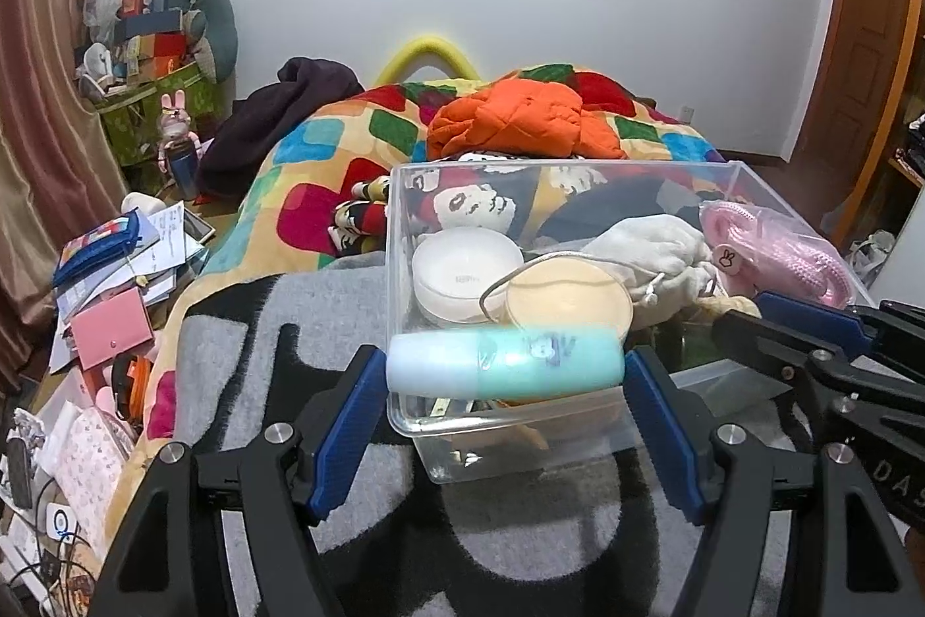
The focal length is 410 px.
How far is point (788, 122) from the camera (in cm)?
200.2
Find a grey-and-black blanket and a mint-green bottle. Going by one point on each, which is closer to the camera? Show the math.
Grey-and-black blanket: at (244, 350), depth ≈ 19.1 cm
Mint-green bottle: at (505, 359), depth ≈ 10.9 cm
Compare the depths: 10.9 < 19.1
Closer: mint-green bottle
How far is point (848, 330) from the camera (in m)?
0.114
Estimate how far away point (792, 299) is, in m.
0.139
